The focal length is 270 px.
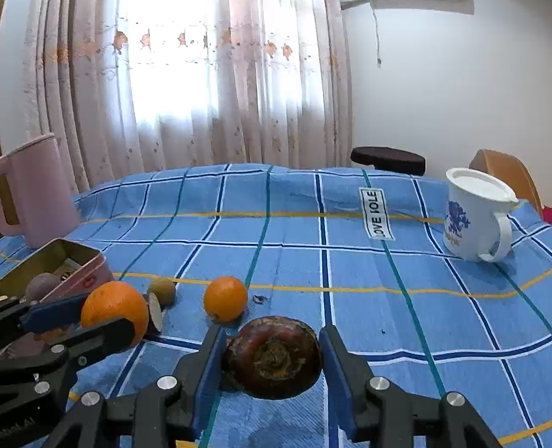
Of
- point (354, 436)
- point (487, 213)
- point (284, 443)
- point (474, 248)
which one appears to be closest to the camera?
point (354, 436)

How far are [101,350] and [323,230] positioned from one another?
0.293m

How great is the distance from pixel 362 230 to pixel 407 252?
71 millimetres

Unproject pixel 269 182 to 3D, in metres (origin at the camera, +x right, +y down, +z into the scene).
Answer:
(-0.010, -0.065, 0.405)

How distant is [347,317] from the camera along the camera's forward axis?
0.657 ft

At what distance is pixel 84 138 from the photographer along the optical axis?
86.4 centimetres

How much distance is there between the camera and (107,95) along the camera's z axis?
2.904 ft

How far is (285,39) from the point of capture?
1538 millimetres

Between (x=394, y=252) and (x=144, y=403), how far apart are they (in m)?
0.297

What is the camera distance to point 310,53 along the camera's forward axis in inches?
69.53

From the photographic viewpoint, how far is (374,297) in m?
0.219

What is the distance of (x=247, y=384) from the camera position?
9.3 centimetres

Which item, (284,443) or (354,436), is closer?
(354,436)

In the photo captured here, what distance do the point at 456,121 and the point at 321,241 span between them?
2274 mm

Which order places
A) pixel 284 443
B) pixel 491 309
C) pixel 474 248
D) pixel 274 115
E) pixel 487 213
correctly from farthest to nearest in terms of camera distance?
pixel 274 115 → pixel 474 248 → pixel 487 213 → pixel 491 309 → pixel 284 443

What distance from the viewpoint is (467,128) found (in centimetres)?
172.0

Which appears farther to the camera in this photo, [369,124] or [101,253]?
[369,124]

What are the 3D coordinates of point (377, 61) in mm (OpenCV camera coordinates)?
(922, -1541, 1990)

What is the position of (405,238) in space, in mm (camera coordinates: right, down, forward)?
(171, 15, 322)

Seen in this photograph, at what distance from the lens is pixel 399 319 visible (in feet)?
0.625

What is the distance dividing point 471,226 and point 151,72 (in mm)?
1330

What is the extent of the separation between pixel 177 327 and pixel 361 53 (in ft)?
8.735
